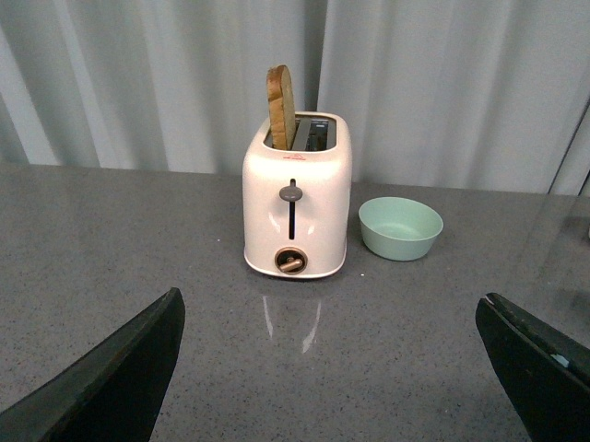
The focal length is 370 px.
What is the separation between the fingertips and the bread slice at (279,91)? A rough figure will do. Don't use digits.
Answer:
three hundred seventy millimetres
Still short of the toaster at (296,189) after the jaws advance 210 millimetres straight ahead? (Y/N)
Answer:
Y
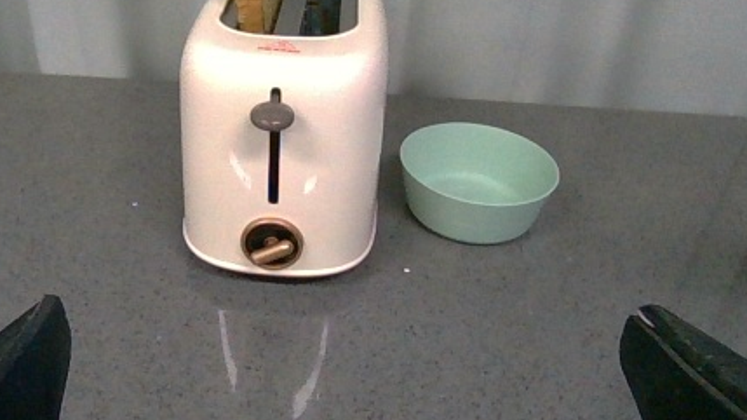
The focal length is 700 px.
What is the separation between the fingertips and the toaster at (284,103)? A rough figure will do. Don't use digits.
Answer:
two hundred ninety-four millimetres
